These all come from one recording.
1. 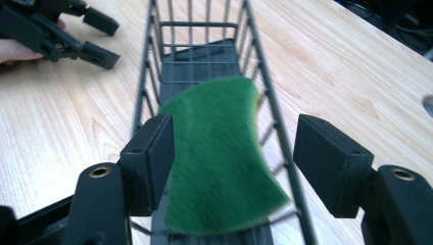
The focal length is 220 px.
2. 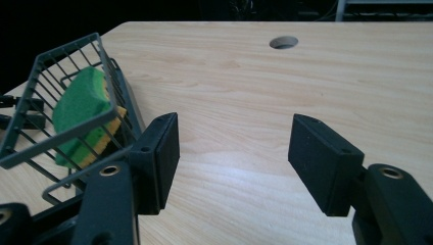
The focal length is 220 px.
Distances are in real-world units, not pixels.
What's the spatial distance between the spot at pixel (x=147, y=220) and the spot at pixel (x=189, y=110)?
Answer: Best guess: 156 mm.
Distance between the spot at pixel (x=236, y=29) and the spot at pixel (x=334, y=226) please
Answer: Straight line: 419 mm.
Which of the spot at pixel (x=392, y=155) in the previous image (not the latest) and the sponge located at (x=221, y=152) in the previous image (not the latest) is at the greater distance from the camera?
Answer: It would be the spot at pixel (x=392, y=155) in the previous image (not the latest).
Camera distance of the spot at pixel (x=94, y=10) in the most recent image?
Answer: Around 1036 mm.
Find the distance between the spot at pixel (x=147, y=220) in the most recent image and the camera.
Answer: The spot at pixel (x=147, y=220) in the most recent image sits about 216 mm away.
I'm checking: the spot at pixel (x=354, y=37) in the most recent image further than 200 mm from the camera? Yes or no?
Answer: yes
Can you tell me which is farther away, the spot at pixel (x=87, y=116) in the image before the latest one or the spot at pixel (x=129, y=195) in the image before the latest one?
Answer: The spot at pixel (x=87, y=116) in the image before the latest one, it's more distant.
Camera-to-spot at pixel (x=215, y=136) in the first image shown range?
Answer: Roughly 143 mm.
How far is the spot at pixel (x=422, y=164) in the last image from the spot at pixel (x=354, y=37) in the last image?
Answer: Best guess: 247 mm.
